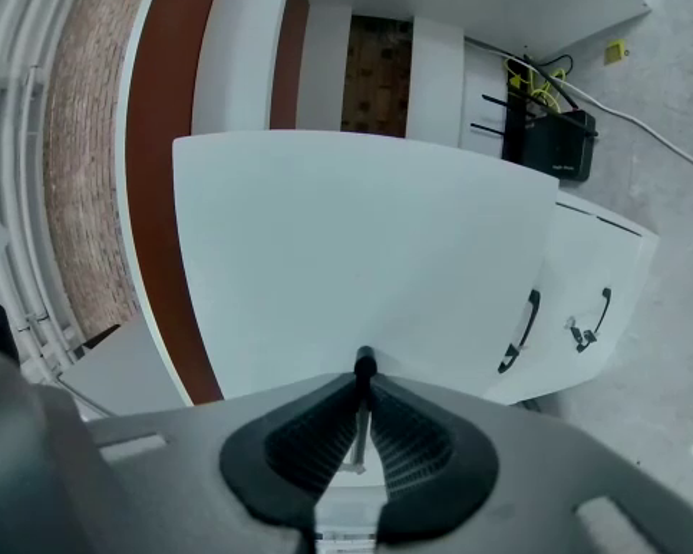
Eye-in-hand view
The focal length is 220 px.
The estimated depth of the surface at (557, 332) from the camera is 23 cm.
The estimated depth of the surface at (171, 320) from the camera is 17 cm.
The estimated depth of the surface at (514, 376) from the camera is 25 cm.
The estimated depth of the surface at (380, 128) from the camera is 61 cm.
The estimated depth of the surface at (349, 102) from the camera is 58 cm.
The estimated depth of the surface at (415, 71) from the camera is 43 cm.
